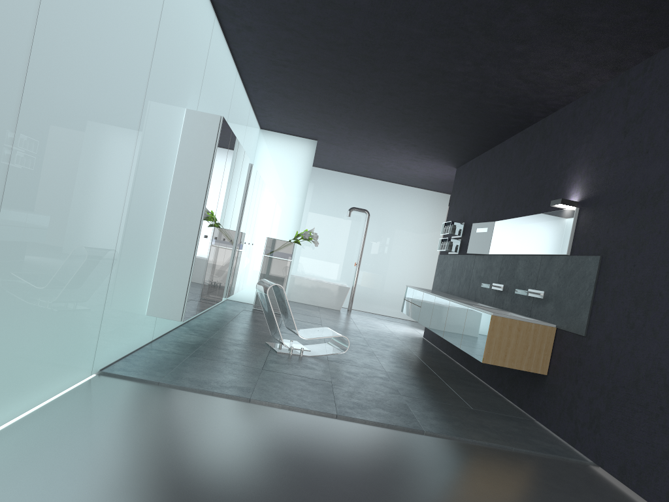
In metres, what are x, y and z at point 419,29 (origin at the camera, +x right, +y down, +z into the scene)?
(0.87, -2.39, 5.89)

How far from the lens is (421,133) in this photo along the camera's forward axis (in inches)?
401

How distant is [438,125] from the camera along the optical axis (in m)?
9.43

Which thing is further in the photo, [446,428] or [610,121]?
[610,121]

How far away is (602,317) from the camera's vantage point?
5.44 m

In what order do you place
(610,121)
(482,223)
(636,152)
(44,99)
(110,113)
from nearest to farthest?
(44,99)
(110,113)
(636,152)
(610,121)
(482,223)

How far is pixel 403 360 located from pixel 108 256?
211 inches

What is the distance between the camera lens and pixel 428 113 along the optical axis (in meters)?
8.86

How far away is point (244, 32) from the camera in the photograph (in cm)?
697

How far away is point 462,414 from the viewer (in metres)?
6.02

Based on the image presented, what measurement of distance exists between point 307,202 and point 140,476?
1364 cm

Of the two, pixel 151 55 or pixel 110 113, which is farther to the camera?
pixel 151 55

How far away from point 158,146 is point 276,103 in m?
5.08

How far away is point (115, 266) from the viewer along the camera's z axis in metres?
4.83

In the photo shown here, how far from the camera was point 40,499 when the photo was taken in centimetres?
267

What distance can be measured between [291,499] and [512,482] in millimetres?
1862

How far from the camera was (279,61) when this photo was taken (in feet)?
25.5

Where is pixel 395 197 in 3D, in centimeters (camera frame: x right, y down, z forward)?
(175, -188, 1655)

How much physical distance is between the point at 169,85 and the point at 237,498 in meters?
3.81

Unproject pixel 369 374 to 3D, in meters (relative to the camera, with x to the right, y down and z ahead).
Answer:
(0.43, 1.38, 7.17)

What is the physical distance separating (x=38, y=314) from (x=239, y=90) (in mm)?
6281

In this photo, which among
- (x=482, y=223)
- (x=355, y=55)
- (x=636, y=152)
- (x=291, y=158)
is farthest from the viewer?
(x=291, y=158)

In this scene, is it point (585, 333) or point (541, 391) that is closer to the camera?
point (585, 333)
